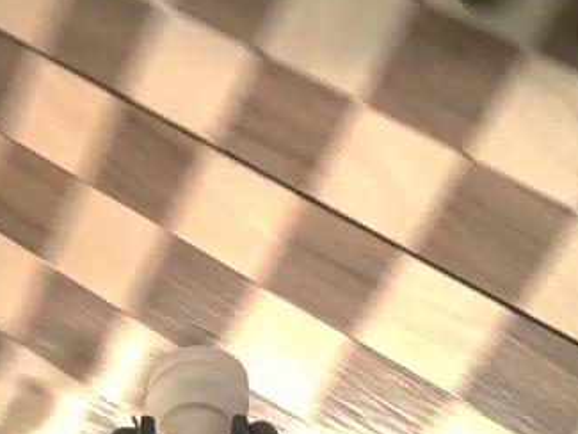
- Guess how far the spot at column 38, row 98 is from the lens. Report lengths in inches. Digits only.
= 8.0
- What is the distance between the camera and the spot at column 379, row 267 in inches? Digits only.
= 7.7
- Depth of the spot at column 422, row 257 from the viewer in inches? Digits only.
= 7.6
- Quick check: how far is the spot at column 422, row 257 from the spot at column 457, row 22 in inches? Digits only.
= 2.4
